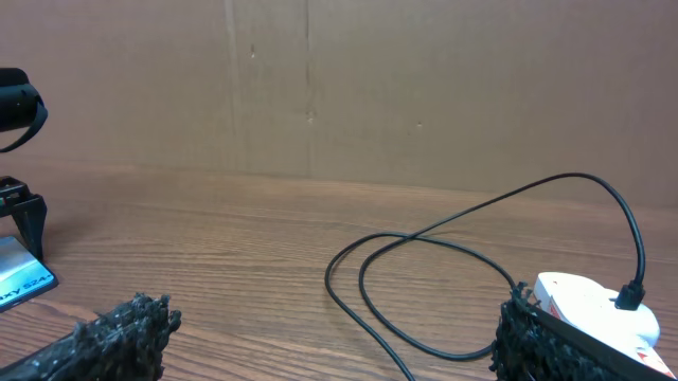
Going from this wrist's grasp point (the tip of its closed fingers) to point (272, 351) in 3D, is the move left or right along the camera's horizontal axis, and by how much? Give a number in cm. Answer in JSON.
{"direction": "left", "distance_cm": 5.6}

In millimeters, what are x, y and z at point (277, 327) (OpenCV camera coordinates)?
(-57, 134, 330)

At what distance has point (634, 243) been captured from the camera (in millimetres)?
457

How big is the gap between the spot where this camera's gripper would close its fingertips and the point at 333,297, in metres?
0.280

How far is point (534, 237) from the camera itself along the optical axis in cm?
47.3

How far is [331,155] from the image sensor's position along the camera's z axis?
0.638 metres

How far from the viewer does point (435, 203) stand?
56.4 cm

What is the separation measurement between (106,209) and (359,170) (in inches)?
16.89

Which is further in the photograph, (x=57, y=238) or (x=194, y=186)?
(x=194, y=186)

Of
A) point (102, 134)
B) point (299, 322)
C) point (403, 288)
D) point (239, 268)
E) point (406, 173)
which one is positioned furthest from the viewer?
point (102, 134)

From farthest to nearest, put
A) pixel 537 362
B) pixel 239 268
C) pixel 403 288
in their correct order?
pixel 239 268 > pixel 403 288 > pixel 537 362

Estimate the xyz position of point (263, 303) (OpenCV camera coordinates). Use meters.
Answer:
(-0.076, 0.120, 0.360)

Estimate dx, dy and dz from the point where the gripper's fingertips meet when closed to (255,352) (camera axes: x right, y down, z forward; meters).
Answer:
(-0.071, 0.111, 0.209)

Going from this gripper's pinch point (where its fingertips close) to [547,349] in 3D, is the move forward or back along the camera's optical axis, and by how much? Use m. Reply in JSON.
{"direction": "back", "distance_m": 0.021}

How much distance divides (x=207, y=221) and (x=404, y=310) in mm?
319

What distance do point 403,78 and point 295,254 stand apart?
33.4 centimetres

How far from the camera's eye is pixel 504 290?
1.233 ft

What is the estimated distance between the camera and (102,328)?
7.1 centimetres

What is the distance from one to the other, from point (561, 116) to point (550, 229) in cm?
18.2

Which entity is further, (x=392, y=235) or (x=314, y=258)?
(x=392, y=235)

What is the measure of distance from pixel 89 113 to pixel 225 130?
302mm

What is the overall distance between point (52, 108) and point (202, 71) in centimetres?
37.0

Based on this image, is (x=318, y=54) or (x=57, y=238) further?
(x=318, y=54)

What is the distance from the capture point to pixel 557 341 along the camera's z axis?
71mm

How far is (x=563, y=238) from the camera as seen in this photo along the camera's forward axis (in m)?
0.470

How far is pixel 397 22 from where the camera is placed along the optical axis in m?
0.533

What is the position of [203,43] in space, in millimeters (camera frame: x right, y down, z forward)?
(-233, -256, 604)
